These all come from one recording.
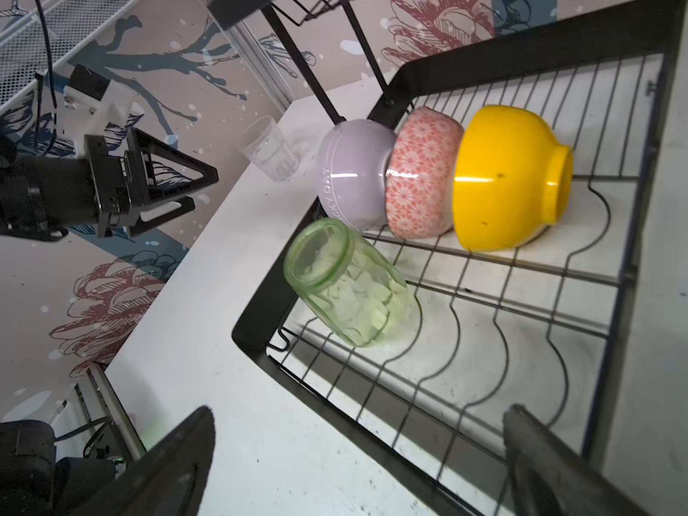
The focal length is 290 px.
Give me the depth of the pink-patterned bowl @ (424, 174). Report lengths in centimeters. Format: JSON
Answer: {"estimate_cm": 22.3}
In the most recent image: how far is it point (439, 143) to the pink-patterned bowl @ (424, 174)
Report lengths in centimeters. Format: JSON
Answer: {"estimate_cm": 2.6}
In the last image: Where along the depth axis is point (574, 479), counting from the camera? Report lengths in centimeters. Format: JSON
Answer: {"estimate_cm": 6.0}
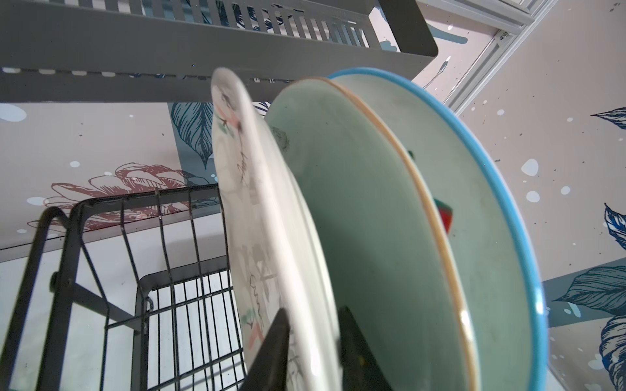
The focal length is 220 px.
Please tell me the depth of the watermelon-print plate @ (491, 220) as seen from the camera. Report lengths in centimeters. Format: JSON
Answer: {"estimate_cm": 6.6}
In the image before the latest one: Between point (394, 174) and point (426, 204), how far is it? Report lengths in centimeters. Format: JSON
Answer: {"estimate_cm": 3.5}
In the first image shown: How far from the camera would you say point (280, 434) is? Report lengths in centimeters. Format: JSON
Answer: {"estimate_cm": 29.7}
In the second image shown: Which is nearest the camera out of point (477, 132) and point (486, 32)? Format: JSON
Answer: {"estimate": "point (486, 32)"}
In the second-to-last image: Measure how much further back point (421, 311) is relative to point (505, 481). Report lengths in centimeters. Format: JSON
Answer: {"estimate_cm": 8.8}
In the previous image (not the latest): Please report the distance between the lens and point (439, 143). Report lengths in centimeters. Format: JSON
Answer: {"estimate_cm": 22.2}
